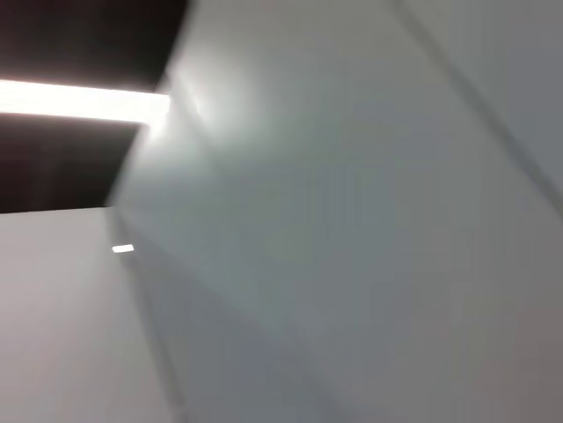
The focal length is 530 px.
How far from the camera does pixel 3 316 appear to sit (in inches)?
37.09

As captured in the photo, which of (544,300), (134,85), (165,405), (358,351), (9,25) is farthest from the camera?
(134,85)

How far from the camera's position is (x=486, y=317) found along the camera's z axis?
1.459 ft

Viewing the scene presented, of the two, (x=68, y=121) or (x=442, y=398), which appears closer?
(x=442, y=398)

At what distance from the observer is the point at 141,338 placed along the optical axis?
103.6cm

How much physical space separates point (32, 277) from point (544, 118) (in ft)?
3.04

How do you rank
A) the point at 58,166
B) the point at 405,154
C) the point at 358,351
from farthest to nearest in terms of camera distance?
1. the point at 58,166
2. the point at 358,351
3. the point at 405,154

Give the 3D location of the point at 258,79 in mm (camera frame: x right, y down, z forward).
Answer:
(-35, -160, 645)

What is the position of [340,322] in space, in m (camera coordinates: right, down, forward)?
(0.058, 0.120, 0.584)

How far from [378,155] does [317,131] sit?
0.296ft

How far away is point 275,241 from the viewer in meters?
0.66

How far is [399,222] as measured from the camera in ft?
1.64

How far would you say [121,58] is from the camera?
241.4cm

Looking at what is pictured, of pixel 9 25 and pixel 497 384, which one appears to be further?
pixel 9 25

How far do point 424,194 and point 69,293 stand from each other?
2.571 ft

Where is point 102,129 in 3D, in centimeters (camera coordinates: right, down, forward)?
(-100.4, -45.4, 291.3)

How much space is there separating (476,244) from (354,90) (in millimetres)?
191

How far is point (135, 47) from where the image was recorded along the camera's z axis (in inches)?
94.03

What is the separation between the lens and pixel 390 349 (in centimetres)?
53.3

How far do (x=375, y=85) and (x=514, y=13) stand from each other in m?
0.14

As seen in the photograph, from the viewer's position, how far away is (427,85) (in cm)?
45.9

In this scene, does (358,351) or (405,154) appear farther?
(358,351)

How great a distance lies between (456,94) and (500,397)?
0.25 meters
